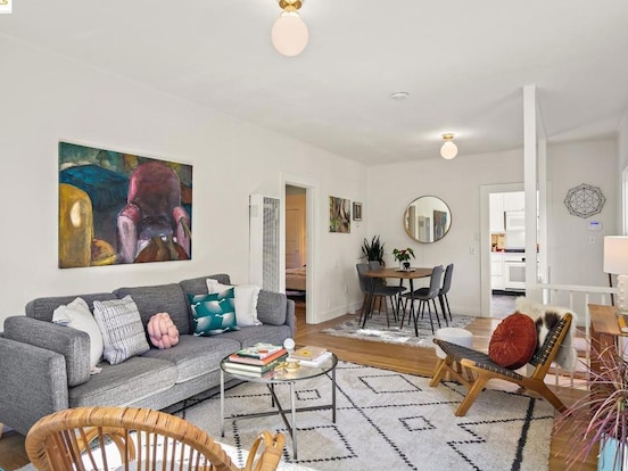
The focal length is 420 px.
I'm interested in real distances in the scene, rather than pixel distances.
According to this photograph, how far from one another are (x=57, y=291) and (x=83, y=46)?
5.48 feet

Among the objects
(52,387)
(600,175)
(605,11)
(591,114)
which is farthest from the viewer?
(600,175)

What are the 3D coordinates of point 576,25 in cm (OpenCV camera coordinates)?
(159, -128, 261)

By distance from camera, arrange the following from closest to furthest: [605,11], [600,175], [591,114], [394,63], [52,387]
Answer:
[52,387] < [605,11] < [394,63] < [591,114] < [600,175]

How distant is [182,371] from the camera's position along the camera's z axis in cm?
272

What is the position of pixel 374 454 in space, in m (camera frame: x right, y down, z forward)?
(0.33, 1.19, 2.33)

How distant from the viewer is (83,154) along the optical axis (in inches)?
120

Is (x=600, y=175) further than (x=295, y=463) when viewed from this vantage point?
Yes

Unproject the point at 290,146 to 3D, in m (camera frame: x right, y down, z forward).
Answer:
(-0.30, -1.14, 5.39)

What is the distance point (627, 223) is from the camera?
4.72 meters

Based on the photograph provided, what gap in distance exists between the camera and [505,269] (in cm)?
898

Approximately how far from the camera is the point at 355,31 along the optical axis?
2.64 meters

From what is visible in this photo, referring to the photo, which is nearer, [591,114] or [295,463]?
[295,463]

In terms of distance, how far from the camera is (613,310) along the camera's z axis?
303 cm

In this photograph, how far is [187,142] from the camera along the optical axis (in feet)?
12.8

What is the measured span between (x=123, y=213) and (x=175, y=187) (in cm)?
59

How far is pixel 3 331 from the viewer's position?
2522mm

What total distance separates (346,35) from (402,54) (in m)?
0.50

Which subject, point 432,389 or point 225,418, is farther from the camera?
point 432,389

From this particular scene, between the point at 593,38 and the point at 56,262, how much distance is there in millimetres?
3853

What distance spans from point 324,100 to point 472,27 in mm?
1593

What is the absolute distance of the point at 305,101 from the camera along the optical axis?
3977 mm

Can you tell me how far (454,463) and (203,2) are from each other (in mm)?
2804
